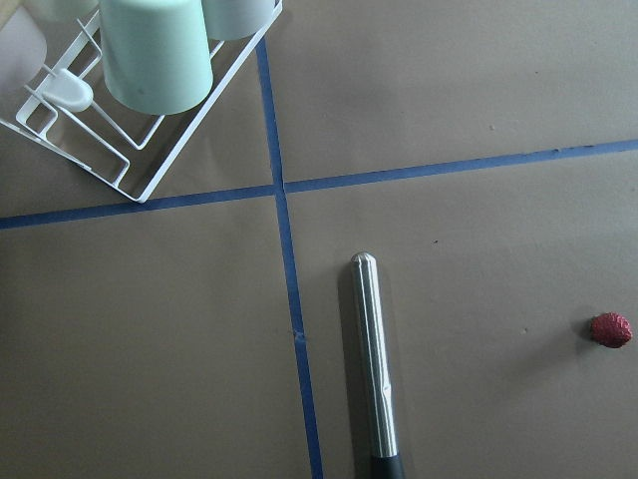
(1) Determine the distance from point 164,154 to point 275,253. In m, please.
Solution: 0.132 m
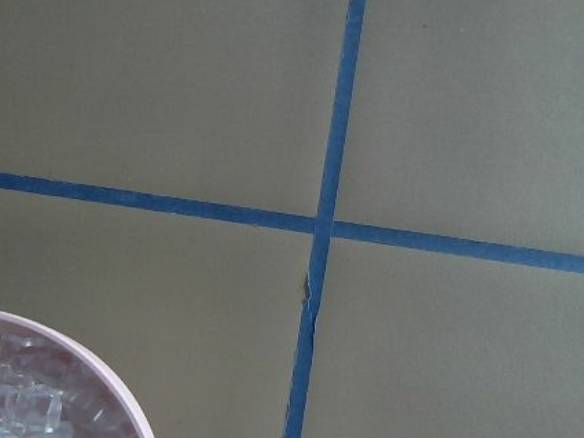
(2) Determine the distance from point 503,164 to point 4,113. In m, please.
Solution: 0.312 m
